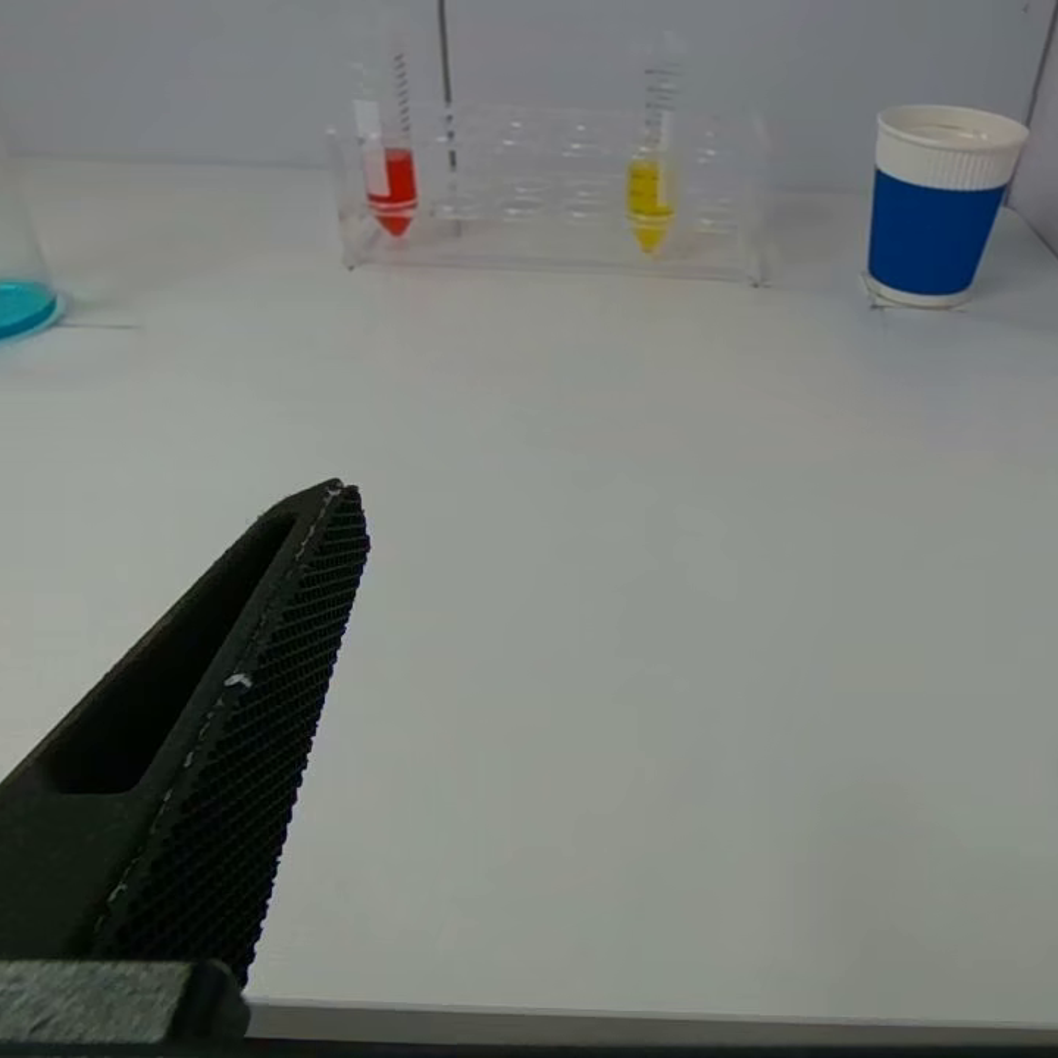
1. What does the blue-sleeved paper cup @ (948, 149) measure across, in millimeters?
Somewhere near 63 mm.
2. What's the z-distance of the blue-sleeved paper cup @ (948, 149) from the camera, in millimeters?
466 mm or so.
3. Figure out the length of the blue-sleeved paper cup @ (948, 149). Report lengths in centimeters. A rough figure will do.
About 11 cm, I think.
